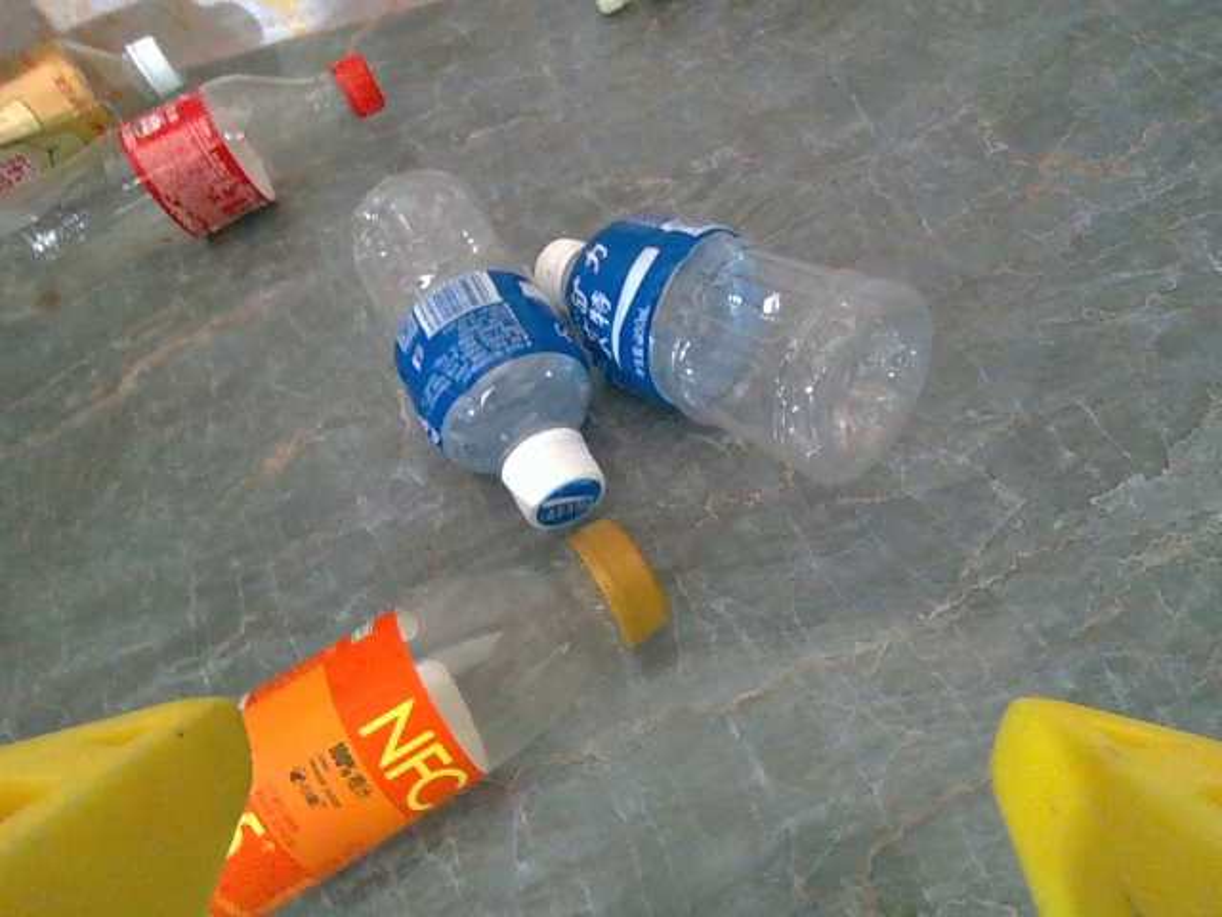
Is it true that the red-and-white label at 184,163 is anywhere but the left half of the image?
no

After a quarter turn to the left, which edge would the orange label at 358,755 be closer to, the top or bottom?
bottom

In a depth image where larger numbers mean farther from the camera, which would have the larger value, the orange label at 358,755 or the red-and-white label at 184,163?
the red-and-white label

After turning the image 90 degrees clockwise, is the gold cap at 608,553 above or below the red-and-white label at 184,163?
below

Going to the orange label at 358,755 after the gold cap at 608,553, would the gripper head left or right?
left

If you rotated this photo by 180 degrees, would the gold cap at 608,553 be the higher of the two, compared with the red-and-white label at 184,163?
yes

